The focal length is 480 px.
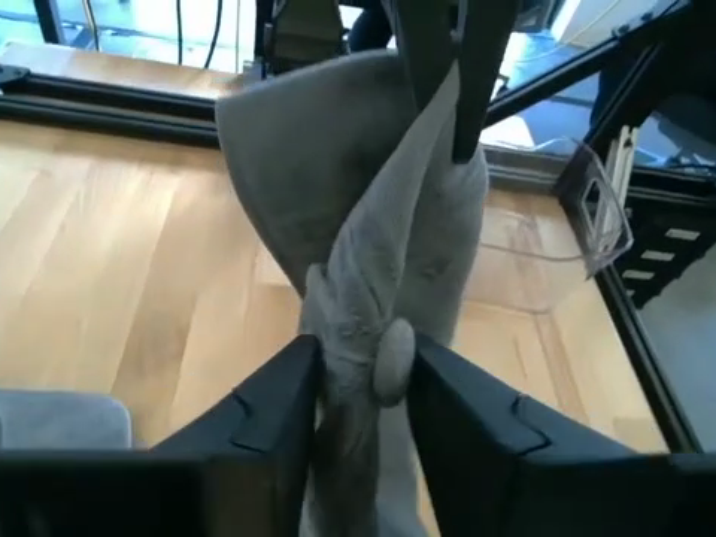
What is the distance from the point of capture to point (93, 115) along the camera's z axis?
54.1 centimetres

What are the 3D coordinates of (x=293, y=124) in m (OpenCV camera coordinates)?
(-0.016, -0.035, 0.116)

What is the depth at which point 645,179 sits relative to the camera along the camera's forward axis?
697 millimetres

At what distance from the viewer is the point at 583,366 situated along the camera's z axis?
484 millimetres

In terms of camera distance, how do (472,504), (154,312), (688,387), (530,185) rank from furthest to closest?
(688,387) > (530,185) > (154,312) > (472,504)

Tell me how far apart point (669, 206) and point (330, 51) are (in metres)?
0.501

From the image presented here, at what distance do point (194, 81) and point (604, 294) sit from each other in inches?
22.67

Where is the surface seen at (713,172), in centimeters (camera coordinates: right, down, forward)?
(49.5, -13.4, 71.2)

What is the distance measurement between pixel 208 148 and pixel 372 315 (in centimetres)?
53.1

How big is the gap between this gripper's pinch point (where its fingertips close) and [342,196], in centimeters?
4.0

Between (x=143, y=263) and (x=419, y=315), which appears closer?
(x=419, y=315)

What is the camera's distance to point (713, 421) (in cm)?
150.3

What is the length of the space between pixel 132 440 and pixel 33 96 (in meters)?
0.448

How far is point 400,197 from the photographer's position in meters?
0.102

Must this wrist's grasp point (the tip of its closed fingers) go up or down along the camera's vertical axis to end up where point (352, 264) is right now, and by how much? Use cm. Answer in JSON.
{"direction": "up", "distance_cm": 2.1}

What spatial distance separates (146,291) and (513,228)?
0.421m

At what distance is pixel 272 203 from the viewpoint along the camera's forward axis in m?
0.120

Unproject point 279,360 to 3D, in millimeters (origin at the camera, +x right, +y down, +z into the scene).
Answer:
(-14, 17, 87)

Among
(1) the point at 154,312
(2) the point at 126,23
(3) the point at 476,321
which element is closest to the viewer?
(1) the point at 154,312

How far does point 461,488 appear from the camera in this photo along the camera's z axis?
76 mm

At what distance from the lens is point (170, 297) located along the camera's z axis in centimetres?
42.7

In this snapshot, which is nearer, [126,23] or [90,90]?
[90,90]

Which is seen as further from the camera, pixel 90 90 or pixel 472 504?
pixel 90 90

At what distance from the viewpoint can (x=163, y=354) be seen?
0.390 metres

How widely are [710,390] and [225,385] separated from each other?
68.28 inches

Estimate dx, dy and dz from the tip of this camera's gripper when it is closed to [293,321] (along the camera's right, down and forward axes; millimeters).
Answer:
(-61, 28, 331)

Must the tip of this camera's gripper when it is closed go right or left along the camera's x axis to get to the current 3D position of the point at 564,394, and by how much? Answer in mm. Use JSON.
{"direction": "right", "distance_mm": 187}
